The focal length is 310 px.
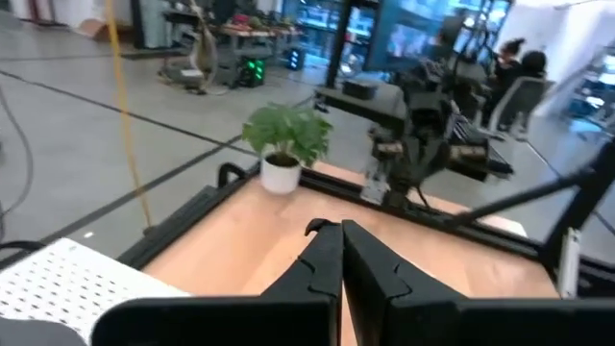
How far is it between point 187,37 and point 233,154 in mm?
2984

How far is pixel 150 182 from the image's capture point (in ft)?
7.316

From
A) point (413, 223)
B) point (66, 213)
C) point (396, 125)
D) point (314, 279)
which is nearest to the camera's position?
point (314, 279)

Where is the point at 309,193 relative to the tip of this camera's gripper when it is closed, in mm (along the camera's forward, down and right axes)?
(687, 26, -10)

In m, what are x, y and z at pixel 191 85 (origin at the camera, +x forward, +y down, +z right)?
(4.413, -1.296, -1.684)

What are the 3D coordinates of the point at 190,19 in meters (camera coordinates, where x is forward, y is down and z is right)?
(4.213, -2.134, -1.627)

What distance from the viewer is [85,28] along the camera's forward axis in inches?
215.63

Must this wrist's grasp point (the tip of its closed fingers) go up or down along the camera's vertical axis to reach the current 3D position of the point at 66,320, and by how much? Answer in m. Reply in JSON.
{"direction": "down", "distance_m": 0.104}

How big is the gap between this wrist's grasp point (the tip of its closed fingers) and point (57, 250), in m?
0.355

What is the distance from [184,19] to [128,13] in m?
1.857

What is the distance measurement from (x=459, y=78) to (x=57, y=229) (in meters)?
2.044

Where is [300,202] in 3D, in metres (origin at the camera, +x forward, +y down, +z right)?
(0.752, 0.063, -0.023)

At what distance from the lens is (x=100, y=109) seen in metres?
3.223

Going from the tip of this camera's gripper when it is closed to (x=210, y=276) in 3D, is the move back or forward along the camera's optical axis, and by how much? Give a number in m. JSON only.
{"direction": "forward", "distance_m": 0.396}

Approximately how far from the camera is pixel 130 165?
238.0 centimetres

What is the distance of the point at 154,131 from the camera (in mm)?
3002

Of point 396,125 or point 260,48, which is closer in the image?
point 396,125

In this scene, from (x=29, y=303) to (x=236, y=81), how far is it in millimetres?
4837

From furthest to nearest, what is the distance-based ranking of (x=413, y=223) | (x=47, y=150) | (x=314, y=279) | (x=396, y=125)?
1. (x=47, y=150)
2. (x=396, y=125)
3. (x=413, y=223)
4. (x=314, y=279)

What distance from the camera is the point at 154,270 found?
49.3 centimetres

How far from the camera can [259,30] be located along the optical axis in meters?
4.837

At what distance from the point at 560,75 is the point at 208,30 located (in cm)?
521.4

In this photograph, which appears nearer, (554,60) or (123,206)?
(123,206)

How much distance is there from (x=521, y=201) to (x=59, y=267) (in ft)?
2.644

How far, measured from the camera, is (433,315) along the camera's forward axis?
42mm

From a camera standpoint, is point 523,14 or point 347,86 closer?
point 347,86

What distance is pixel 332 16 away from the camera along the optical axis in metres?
5.253
